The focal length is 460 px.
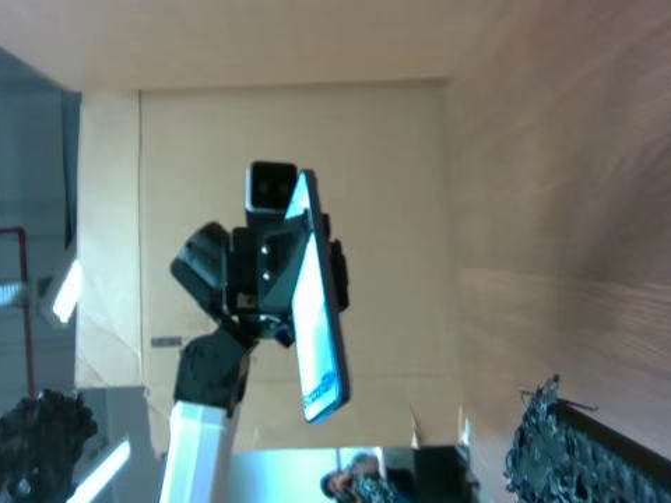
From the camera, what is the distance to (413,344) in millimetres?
976

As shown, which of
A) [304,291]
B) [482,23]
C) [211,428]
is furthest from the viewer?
[482,23]

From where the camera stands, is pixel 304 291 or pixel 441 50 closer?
pixel 304 291

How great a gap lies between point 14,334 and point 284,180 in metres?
3.040

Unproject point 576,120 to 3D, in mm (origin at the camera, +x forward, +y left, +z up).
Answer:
(496, -255, 139)

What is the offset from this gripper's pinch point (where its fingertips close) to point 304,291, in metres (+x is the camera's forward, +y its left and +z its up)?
(0.206, 0.015, 0.008)

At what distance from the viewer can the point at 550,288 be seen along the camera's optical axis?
1.879 ft

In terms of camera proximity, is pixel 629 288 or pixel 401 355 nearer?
pixel 629 288

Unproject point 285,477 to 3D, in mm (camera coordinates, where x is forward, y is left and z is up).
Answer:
(2826, 315, -1416)

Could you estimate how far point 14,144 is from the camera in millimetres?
2744

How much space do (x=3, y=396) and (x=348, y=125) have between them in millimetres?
2816

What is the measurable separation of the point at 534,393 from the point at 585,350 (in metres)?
0.147

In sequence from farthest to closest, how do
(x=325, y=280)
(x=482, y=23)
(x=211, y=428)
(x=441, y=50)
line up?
(x=441, y=50) > (x=482, y=23) > (x=211, y=428) > (x=325, y=280)

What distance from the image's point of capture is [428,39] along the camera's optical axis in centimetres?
72.4

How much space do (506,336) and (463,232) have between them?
9.39 inches

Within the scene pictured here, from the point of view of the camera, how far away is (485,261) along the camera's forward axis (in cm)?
77.6

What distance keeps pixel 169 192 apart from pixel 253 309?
0.689 meters

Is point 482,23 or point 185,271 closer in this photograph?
point 185,271

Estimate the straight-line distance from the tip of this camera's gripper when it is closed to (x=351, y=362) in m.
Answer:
0.904

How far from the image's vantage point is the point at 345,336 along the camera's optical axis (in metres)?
0.974

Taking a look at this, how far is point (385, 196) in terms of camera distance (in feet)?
3.199

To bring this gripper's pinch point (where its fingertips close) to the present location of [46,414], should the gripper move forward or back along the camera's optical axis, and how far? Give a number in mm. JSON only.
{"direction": "back", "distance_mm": 17}

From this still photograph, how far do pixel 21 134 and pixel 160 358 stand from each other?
2672 mm

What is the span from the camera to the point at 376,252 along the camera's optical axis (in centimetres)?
97.5

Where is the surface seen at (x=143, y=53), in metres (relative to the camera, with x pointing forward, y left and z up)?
(0.739, 0.324, 0.334)

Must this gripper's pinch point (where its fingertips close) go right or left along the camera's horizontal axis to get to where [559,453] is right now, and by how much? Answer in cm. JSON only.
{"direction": "right", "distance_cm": 4.7}

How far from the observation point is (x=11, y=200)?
270.7 centimetres
